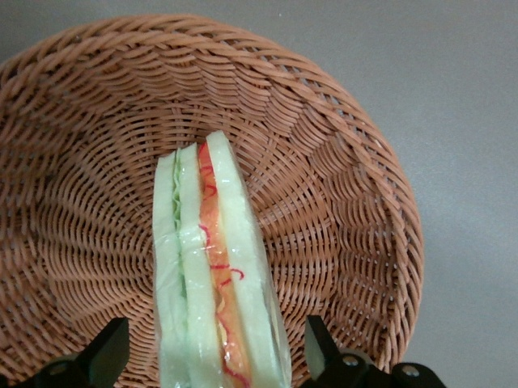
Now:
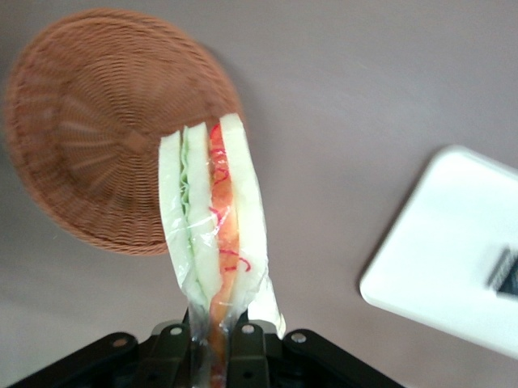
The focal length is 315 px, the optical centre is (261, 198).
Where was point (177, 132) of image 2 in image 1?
moved
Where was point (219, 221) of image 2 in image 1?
moved
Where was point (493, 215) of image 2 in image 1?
out of view
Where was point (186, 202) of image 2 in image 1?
moved
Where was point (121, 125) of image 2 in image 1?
hidden
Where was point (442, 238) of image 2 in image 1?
out of view
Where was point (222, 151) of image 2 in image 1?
moved
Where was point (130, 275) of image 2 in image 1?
out of view
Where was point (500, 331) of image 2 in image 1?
out of view
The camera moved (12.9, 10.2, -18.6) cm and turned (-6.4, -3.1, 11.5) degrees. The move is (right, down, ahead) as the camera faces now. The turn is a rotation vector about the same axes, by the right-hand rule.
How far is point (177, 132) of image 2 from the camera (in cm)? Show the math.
Match in image 1: it moved, so can't triangulate
Depth ~ 13.5 cm
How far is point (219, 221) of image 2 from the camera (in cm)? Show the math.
Match in image 1: it moved, so can't triangulate
Depth ~ 11.9 cm
